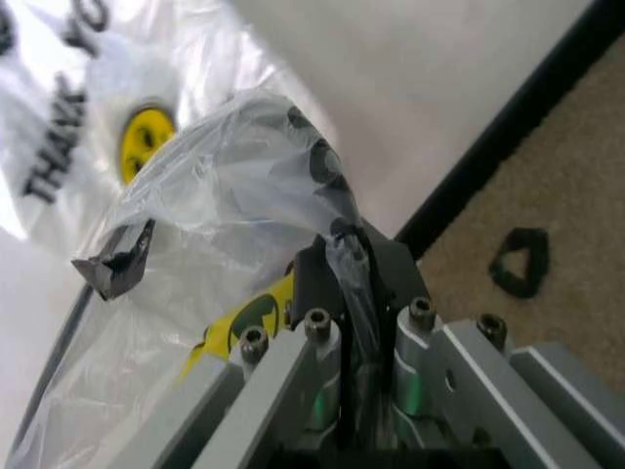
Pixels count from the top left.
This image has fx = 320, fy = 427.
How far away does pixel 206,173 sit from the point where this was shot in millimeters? It's 161 mm away.
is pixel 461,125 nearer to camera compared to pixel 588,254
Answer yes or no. No.
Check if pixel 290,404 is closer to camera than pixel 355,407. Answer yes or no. Yes.
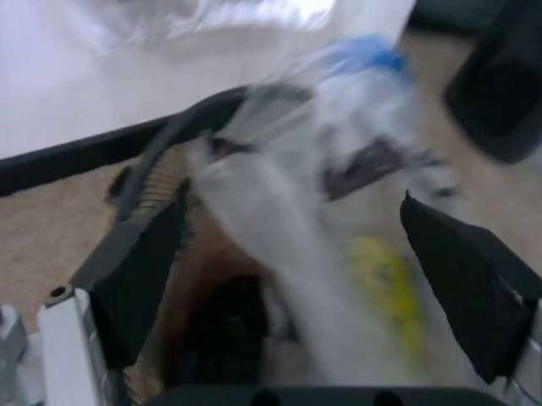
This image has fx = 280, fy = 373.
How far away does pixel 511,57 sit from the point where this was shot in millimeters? It's 583 mm away.
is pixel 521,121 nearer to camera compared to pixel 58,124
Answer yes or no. No.
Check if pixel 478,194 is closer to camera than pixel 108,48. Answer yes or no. No.
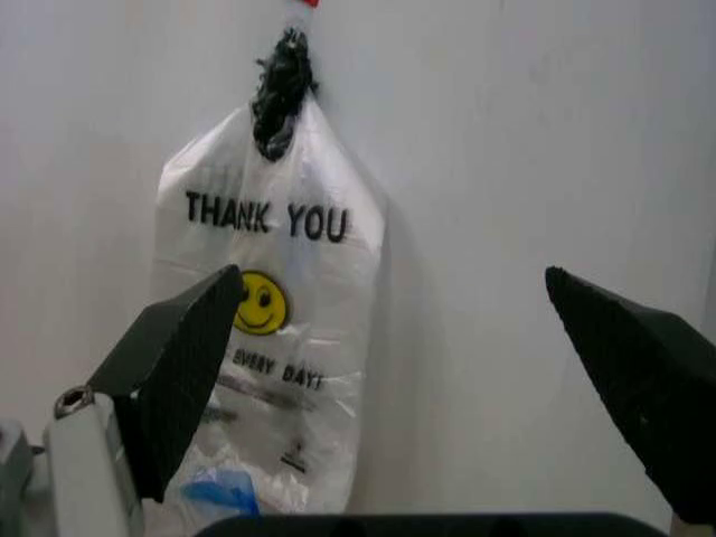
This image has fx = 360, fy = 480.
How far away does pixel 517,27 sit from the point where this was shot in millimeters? It's 422 mm away.
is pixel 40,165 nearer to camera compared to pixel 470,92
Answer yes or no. No.
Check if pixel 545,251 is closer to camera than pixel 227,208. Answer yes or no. Yes.
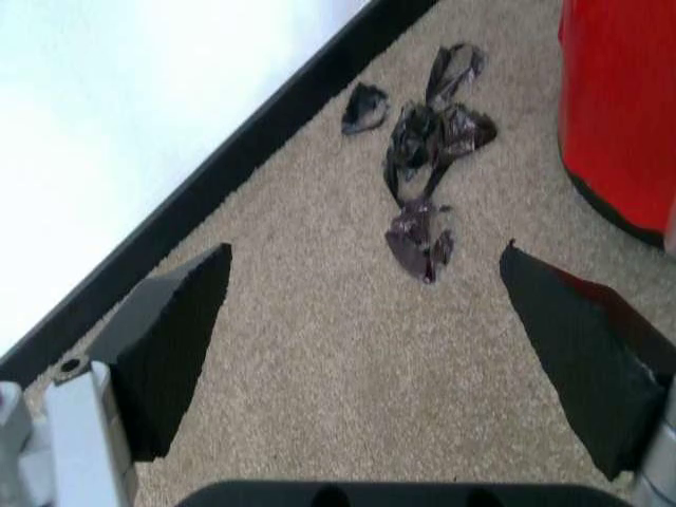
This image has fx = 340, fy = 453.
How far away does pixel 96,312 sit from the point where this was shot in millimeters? It's 455 mm away.
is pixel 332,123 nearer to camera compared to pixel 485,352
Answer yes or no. No.
